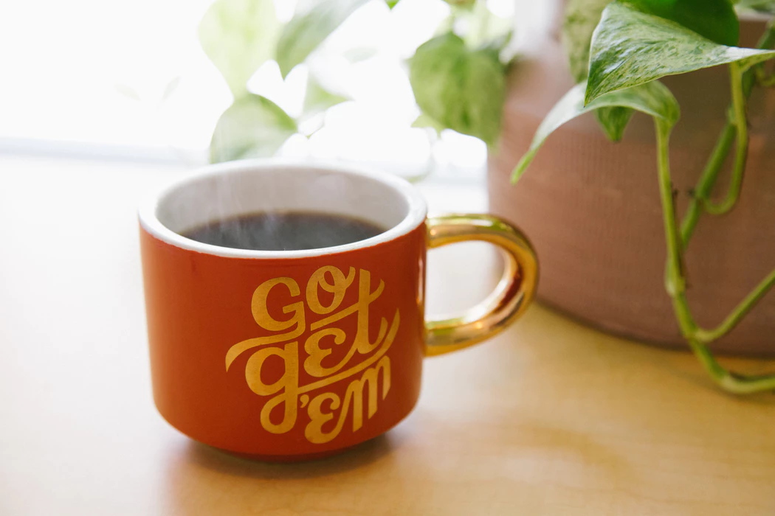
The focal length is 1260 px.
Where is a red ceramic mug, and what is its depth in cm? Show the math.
Position in the image: (304, 309)
Edges: (149, 334), (536, 269)
Apparent size = √((536 − 149)² + (334 − 269)²) = 392 px
Physical size ≈ 12.2 cm
Distance from the camera = focal length × physical size ÷ apparent size = 1260 × 12.2 ÷ 392 = 39.2 cm
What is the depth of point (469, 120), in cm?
49.2
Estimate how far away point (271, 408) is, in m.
0.39
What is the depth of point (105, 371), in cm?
46.7
